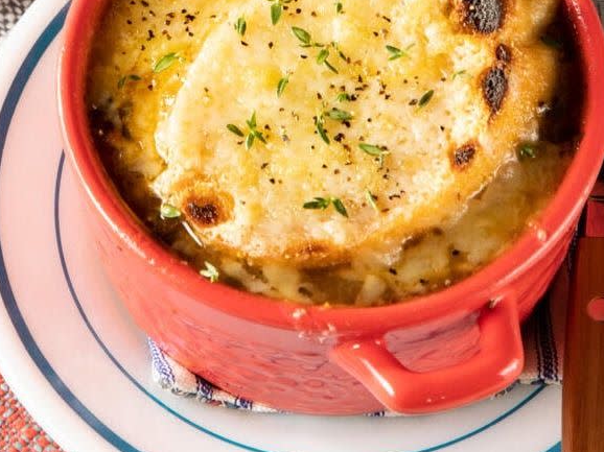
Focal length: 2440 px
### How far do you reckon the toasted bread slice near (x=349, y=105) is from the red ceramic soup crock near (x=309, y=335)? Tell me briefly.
Estimated: 2.2 inches.

